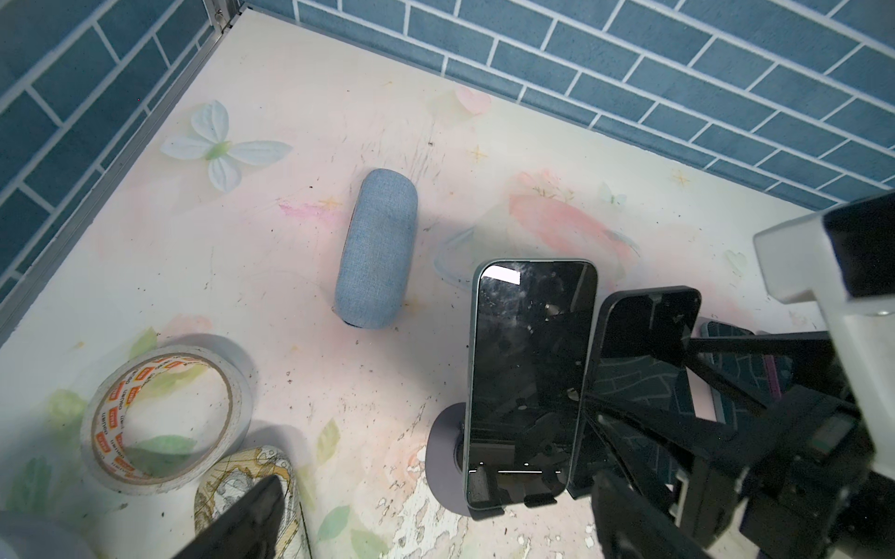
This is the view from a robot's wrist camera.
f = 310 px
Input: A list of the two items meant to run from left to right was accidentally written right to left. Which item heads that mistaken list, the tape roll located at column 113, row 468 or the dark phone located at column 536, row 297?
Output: the dark phone
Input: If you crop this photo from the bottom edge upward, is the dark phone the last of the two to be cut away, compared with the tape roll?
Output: yes
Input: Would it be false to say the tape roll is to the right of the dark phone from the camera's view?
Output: yes
